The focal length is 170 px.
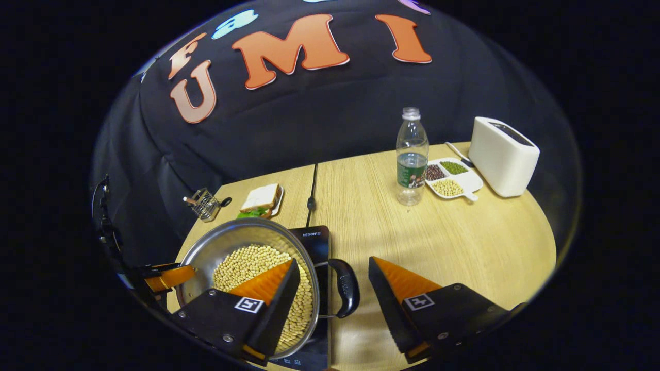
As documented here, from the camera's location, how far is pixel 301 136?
56.5 centimetres

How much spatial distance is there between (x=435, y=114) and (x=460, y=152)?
0.657 ft

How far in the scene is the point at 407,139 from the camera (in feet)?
0.809

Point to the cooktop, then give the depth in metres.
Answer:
(318,238), 0.272 metres

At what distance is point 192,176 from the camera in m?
0.623

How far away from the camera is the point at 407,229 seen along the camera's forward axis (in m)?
0.299

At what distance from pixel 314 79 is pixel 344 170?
363mm

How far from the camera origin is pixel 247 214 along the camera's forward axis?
15.46 inches

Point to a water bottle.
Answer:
(412, 157)

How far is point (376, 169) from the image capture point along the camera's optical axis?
0.481 metres

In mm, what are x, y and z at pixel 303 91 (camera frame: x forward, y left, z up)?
(448, 88, 366)

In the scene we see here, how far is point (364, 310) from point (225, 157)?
2.511 ft

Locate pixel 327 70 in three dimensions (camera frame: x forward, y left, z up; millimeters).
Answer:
(398, 10, 435)

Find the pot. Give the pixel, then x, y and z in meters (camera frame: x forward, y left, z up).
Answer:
(222, 242), at (0.238, 0.196, -0.109)

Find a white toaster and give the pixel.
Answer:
(502,154)

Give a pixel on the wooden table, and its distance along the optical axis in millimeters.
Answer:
(464, 242), 227 millimeters

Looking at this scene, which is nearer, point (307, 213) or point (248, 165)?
point (307, 213)

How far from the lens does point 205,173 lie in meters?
0.668

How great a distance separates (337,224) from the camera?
356 mm

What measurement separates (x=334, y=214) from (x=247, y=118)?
0.489 m

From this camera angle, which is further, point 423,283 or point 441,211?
point 441,211

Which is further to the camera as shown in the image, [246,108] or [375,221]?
[246,108]
